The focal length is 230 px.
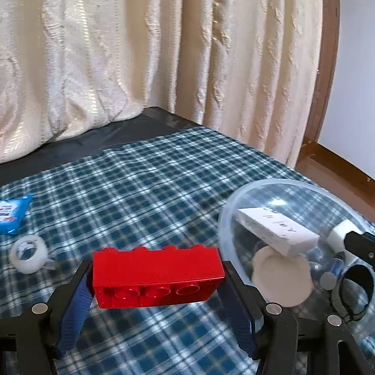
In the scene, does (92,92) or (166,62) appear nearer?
(92,92)

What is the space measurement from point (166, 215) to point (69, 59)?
379 mm

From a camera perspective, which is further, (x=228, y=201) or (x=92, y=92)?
(x=92, y=92)

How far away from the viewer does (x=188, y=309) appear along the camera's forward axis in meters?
0.17

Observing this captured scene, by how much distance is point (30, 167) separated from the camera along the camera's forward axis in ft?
1.07

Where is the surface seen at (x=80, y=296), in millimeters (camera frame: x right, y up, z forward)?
(-45, -47, 81)

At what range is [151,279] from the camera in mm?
95

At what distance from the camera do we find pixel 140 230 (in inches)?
9.42

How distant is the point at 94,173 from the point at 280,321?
0.32 meters

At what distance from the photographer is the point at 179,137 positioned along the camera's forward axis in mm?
451

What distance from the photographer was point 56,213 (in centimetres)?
24.4

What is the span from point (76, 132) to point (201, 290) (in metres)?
0.43

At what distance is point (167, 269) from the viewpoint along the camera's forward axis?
0.10m

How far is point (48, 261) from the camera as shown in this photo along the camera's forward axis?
187 mm

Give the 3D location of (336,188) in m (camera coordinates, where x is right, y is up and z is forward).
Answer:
(1.479, 0.020, 1.876)

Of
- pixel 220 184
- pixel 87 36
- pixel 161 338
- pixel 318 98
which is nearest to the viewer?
pixel 161 338

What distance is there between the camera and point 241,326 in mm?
76

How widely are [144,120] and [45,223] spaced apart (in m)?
0.37

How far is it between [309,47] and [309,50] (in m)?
0.01

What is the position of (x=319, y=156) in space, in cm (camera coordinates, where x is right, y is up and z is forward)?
(155.2, 37.4, 228.9)

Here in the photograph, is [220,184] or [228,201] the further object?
[220,184]

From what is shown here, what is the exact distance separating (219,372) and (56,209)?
0.26m

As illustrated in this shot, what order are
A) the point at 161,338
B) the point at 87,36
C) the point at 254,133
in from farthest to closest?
the point at 254,133 > the point at 87,36 > the point at 161,338
